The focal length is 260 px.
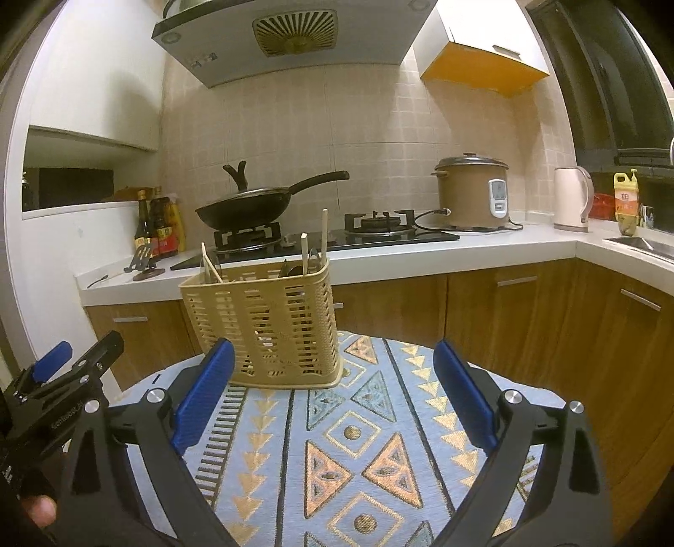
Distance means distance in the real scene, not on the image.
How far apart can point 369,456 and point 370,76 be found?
1243mm

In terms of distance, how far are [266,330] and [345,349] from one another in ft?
0.454

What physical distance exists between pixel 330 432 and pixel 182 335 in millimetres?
466

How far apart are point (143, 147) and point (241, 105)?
47.0cm

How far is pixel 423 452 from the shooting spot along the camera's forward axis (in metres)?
0.181

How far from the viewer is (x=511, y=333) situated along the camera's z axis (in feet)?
1.849

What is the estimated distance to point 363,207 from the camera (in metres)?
1.032

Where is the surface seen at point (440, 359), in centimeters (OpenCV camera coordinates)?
(4.4, 3.6, 9.8)

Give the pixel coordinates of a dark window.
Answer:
(611, 84)

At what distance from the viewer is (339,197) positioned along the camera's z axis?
1.018 metres

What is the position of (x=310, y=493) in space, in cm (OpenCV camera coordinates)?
(-2.1, 18.0, 15.5)

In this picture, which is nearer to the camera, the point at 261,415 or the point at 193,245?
the point at 261,415

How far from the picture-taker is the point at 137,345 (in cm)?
52.5

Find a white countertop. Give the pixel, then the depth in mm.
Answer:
(464, 253), 480 mm

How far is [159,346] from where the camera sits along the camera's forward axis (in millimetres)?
528

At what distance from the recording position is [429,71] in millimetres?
809

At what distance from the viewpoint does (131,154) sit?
0.794 metres

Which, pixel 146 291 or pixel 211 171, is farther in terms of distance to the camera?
pixel 211 171

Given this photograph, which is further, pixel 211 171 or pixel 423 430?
pixel 211 171
